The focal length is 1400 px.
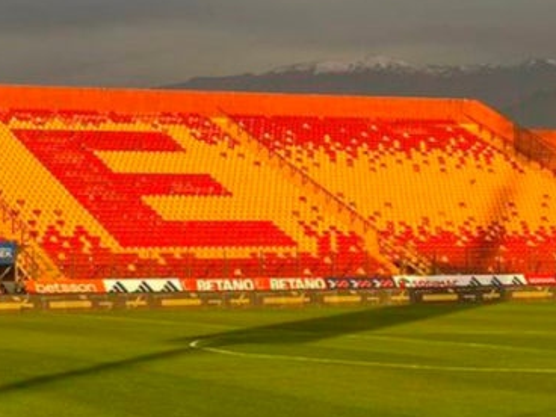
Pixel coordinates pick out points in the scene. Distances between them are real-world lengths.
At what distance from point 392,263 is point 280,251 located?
202 inches

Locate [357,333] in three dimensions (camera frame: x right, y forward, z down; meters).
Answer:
(1.83, 32.83, 2.90)

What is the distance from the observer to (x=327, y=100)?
261ft

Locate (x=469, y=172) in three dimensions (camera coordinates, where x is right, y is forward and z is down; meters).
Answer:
(9.77, 74.59, -1.77)

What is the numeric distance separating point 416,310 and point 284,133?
31512 mm

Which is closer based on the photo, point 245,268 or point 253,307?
point 253,307

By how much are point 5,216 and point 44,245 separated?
2683mm

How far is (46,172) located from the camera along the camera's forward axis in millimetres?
64781

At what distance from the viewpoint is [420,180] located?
7258cm

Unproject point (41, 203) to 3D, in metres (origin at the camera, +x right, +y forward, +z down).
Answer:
(-10.47, 61.71, -0.28)

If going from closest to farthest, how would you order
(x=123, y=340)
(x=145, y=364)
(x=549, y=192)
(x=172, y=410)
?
(x=172, y=410)
(x=145, y=364)
(x=123, y=340)
(x=549, y=192)

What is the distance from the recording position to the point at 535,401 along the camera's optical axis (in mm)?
18344

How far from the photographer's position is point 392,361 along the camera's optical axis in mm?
24323

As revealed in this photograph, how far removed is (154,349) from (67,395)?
8.61m

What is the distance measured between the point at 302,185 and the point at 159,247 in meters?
11.3

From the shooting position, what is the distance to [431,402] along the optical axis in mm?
18001

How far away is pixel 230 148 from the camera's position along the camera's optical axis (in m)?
71.7

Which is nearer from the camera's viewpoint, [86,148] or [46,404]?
[46,404]

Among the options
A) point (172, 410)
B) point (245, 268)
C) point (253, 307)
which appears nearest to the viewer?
point (172, 410)

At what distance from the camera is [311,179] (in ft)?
230

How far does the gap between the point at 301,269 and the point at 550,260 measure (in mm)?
12491

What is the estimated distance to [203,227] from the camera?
6285 centimetres
